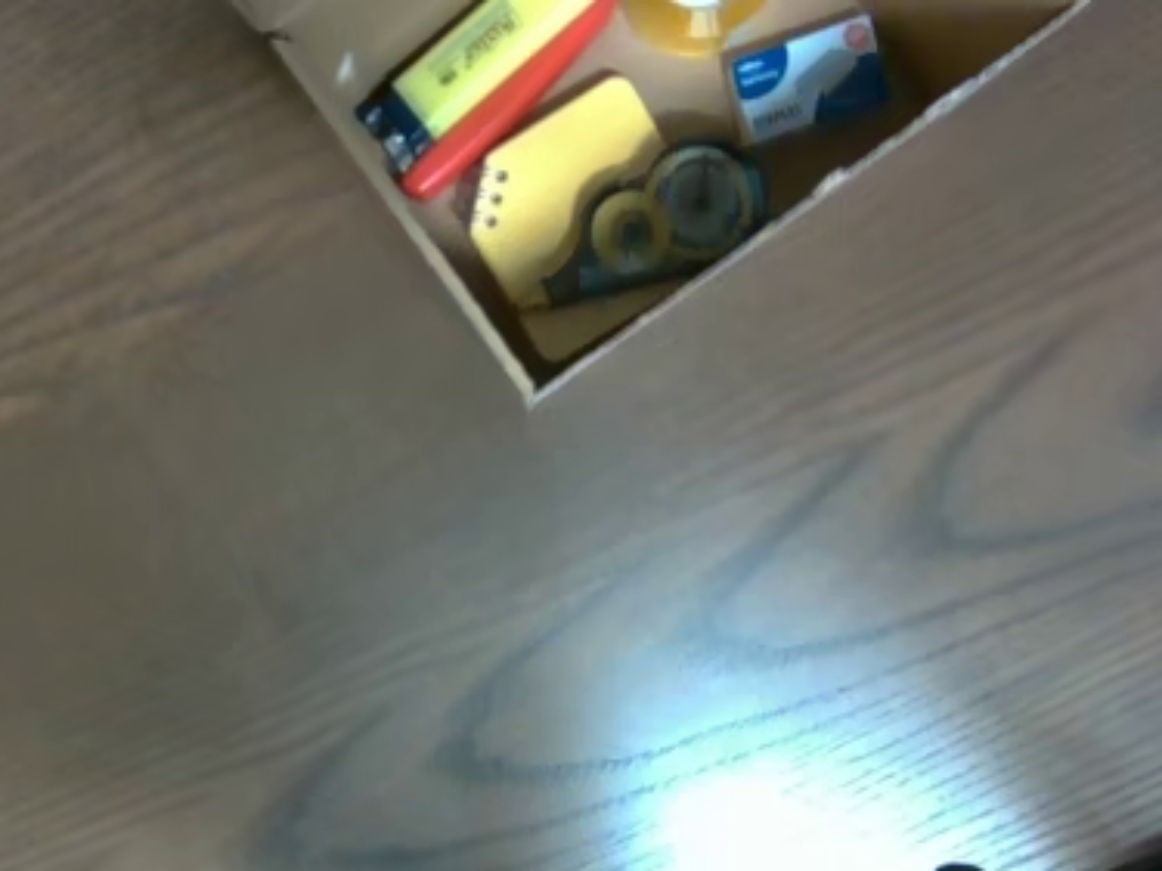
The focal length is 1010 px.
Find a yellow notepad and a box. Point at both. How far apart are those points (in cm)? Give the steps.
Yellow notepad: pixel (593, 144), depth ≈ 37.3 cm
Box: pixel (537, 342), depth ≈ 38.9 cm
Difference in the image plane ≈ 7.3 cm
Depth difference = 38.9 − 37.3 = 1.6 cm
Total distance = √(difference in the image plane² + depth difference²) = √(7.3² + 1.6²) = 7.5 cm
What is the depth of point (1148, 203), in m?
0.370
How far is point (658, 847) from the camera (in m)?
0.417
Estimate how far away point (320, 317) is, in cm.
40.4
